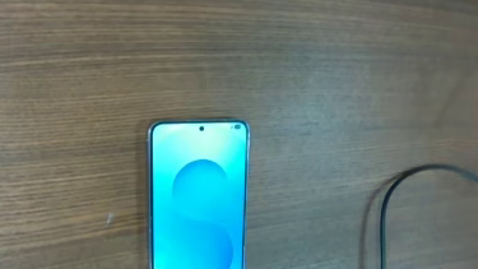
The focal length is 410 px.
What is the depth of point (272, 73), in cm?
29.5
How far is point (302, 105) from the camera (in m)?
0.310
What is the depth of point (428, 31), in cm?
34.9
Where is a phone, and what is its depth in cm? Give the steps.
Location: (199, 147)
Endpoints: (148, 225), (244, 225)
Apparent span = 244 - 148 = 96 px
True span ≈ 6.9 cm
Distance from the camera = focal length × true span / apparent span = 410 × 6.9 / 96 = 29.5 cm
